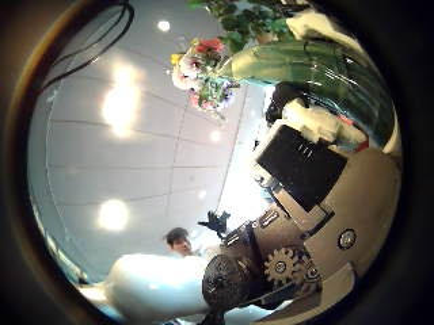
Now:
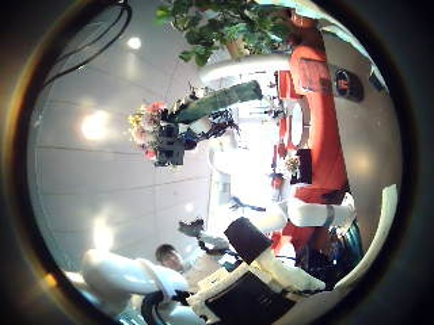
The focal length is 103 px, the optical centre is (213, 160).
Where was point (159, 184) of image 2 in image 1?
[177, 167]
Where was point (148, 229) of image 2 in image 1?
[159, 210]
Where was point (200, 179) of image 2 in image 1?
[217, 168]
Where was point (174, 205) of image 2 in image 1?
[188, 189]
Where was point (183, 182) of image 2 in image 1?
[201, 168]
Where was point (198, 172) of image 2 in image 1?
[216, 161]
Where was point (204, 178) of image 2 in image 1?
[221, 167]
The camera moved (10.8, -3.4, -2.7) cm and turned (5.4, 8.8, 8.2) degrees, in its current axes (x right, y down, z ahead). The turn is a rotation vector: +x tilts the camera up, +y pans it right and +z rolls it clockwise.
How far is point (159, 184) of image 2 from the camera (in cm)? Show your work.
Match in image 1: (177, 167)
Lens distortion: too large to triangulate
Depth by eye ≈ 189.0 cm
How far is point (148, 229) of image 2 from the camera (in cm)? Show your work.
Match in image 1: (159, 210)
Lens distortion: too large to triangulate
Depth by eye ≈ 158.6 cm
